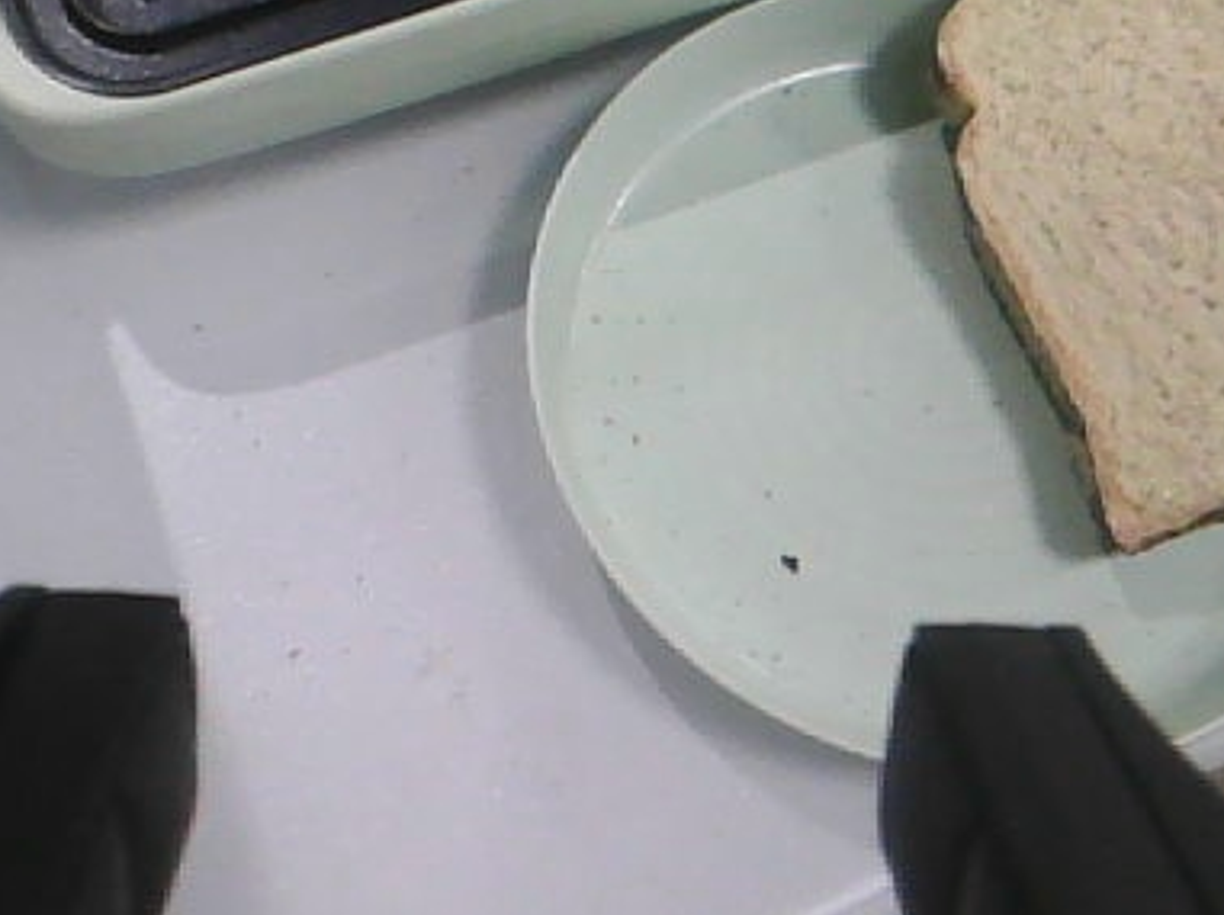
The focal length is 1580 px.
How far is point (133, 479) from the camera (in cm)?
34.8
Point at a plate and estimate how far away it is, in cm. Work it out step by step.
Position in the image: (807, 451)
Endpoints: (620, 94), (1183, 737)
Apparent span = sqrt((1183 - 620)^2 + (737 - 94)^2) = 855 px
Real span ≈ 18.4 cm
Distance from the camera = focal length * real span / apparent span = 1580 * 18.4 / 855 = 34.0 cm
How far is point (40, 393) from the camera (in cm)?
35.5
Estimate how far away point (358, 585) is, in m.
0.341
